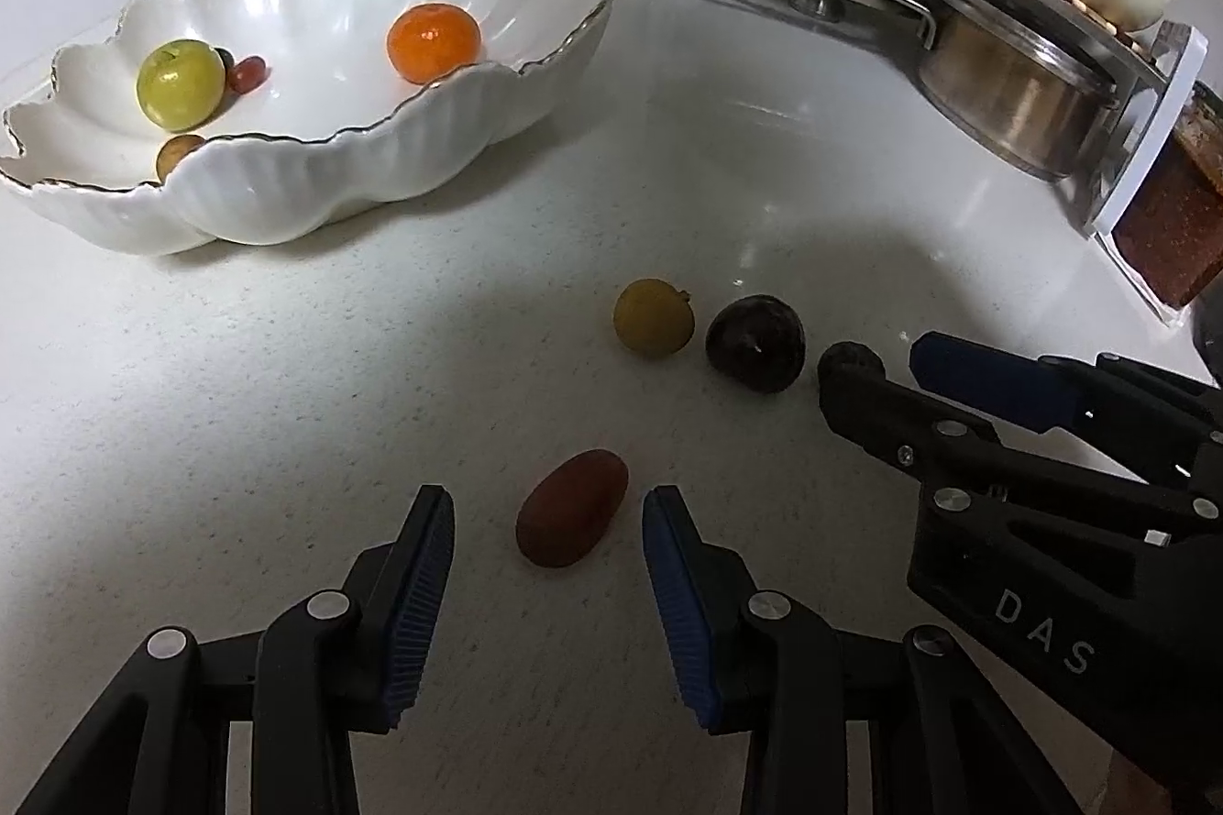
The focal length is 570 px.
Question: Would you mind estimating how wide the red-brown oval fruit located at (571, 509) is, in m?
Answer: 0.019 metres

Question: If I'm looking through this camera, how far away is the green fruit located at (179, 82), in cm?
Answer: 20.3 centimetres

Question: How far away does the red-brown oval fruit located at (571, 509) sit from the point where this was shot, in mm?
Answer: 124 millimetres

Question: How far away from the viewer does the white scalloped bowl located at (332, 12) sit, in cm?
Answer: 28.1 centimetres

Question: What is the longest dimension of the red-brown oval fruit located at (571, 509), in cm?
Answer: 3.2 centimetres

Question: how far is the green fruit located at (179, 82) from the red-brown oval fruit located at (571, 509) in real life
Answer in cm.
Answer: 25.7 centimetres

